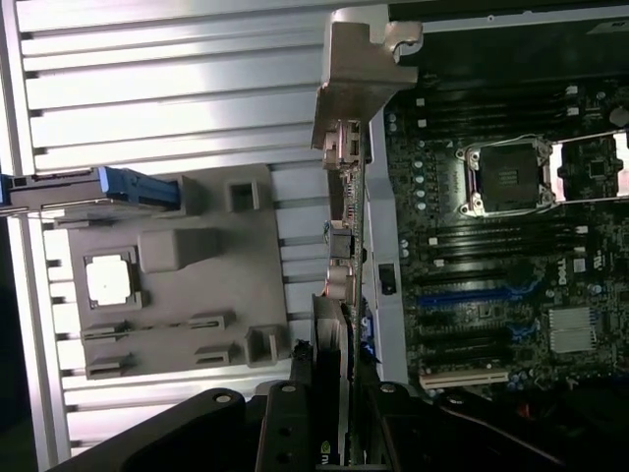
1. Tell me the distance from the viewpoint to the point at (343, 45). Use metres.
approx. 0.106 m
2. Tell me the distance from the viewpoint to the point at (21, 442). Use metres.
approx. 1.305 m
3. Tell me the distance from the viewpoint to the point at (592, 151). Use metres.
approx. 0.385 m
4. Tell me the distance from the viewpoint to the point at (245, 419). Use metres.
approx. 0.099 m
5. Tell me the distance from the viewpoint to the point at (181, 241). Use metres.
approx. 0.273 m
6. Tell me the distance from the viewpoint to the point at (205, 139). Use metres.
approx. 0.405 m
